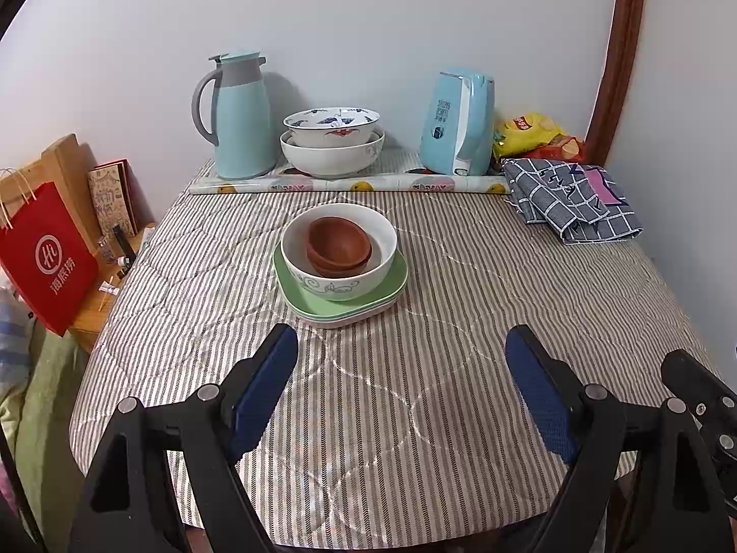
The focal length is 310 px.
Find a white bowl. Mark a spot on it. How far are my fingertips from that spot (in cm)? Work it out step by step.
Where the fingertips would meet: pixel (401, 326), depth ≈ 13.1 cm
White bowl: pixel (382, 237), depth ≈ 34.8 cm
Ahead = object depth − fingertip depth = 34.8 − 13.1 = 21.7 cm
Right of the fingertips ≈ -2.1 cm
Down from the fingertips ≈ -4.3 cm
Total distance = √(ahead² + right² + down²) = √(21.7² + (-2.1)² + (-4.3)²) = 22.2 cm
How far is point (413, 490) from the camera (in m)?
0.200
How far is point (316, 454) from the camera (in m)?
0.217
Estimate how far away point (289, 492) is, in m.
0.186
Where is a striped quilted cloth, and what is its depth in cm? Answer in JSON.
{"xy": [402, 434], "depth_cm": 24.1}
